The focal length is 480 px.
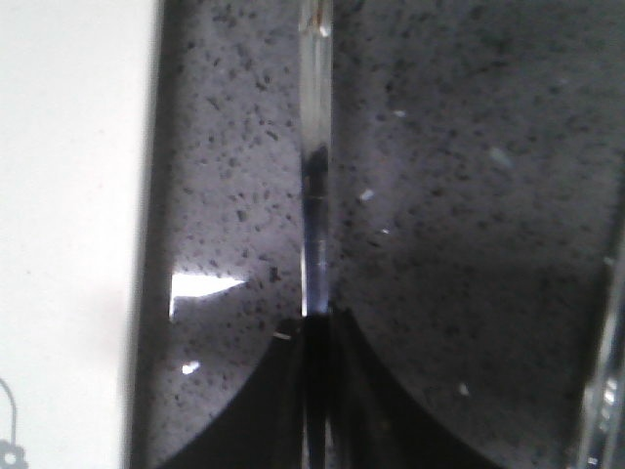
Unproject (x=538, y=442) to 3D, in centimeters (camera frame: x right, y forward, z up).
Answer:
(6.7, 14.2, -6.4)

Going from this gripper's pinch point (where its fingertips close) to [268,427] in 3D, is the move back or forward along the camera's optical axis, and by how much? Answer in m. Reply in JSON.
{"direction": "back", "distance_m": 0.045}

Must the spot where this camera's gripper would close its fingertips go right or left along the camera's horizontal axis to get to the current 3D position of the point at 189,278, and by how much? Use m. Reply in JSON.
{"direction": "left", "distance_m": 0.038}

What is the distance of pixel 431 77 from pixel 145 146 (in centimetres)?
8.2

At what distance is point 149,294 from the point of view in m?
0.143

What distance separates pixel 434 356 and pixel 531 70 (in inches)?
3.33

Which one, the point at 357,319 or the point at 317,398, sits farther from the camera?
the point at 357,319

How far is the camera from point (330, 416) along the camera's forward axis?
0.093m

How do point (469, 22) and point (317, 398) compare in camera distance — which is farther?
point (469, 22)

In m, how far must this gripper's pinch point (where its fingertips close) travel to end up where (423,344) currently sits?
0.039

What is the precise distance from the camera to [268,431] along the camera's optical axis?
70 millimetres

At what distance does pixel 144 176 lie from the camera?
0.138 meters

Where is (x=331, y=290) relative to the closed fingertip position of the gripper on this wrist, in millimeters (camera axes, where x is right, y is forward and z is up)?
(3, 25, 12)

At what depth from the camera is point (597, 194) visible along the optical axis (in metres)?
0.135

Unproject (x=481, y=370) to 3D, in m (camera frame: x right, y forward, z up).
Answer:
(0.050, 0.141, -0.043)

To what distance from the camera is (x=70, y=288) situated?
0.143m

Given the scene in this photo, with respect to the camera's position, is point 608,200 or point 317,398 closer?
point 317,398

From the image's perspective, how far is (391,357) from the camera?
142mm

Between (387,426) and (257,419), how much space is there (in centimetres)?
1.9

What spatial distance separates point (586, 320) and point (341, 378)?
0.294 ft

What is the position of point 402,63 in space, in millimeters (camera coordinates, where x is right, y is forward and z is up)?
(26, 134, 44)

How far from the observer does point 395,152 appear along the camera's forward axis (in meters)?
0.137

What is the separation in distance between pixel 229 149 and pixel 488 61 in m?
0.076

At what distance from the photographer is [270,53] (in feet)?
0.445

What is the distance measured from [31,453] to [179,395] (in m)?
0.050
